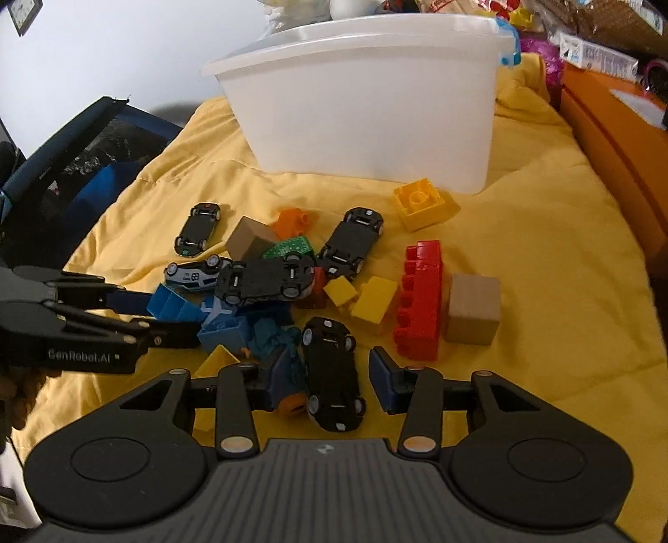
Which of the two, the point at column 582, row 318 or the point at column 135, row 115, is further from the camera? Answer: the point at column 135, row 115
Which of the two, the point at column 566, row 118 or the point at column 188, row 243, is further from the camera? Answer: the point at column 566, row 118
Which of the two, the point at column 431, row 310 or the point at column 393, row 157, is further from the camera? Answer: the point at column 393, row 157
Can you tell how far the point at column 316, row 209 is from the camera (mm)? A rough figure will do. Answer: 249 millimetres
Using depth, how far is the point at column 431, row 310 from the point at column 582, row 318 (mm)? A rough figure will do. Answer: 102 millimetres
